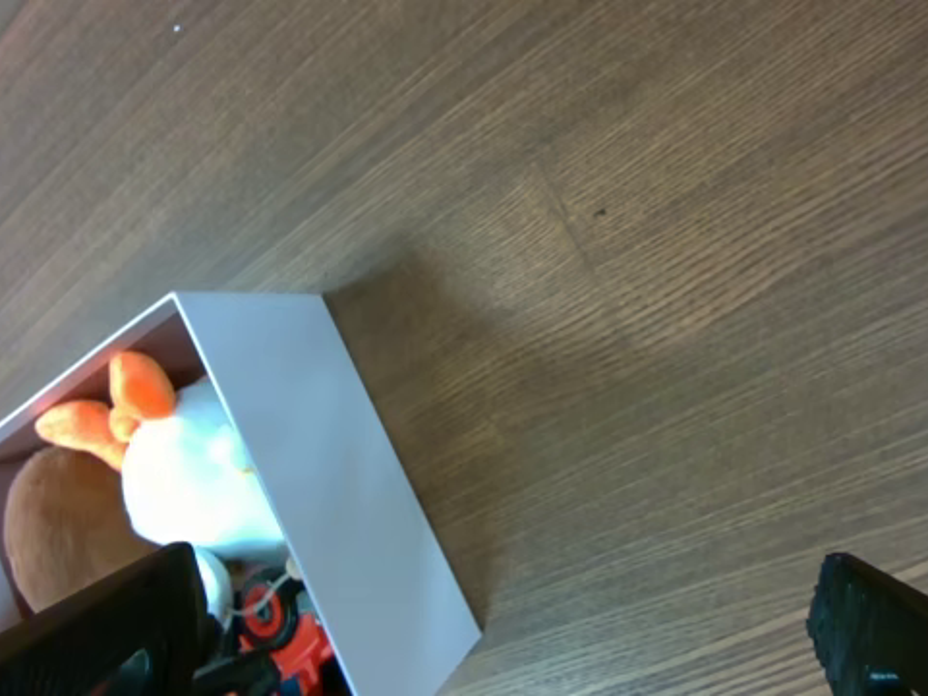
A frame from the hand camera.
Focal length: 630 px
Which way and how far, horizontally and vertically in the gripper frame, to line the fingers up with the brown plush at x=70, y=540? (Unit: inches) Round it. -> Left by 8 in, down by 5 in
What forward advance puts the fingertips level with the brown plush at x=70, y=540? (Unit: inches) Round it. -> 6 in
